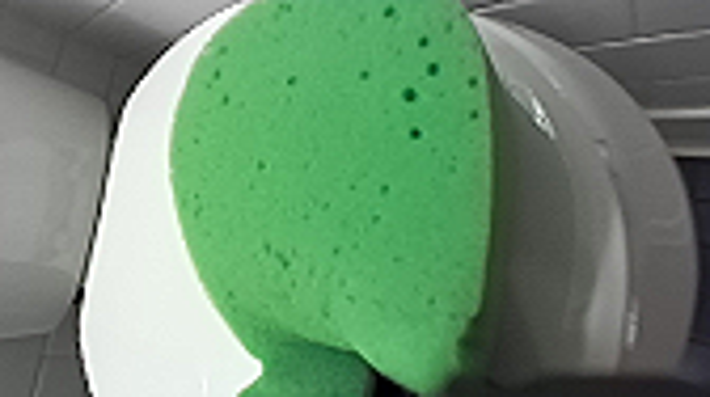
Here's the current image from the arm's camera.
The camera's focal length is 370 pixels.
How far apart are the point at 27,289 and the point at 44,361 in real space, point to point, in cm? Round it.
roughly 27 centimetres
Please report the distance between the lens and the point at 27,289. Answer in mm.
roughly 458 millimetres
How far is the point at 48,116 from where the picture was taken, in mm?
roughly 462 millimetres
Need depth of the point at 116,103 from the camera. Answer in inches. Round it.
roughly 26 inches
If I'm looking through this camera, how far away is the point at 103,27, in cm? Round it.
roughly 52 centimetres
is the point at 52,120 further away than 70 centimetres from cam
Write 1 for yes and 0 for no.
0
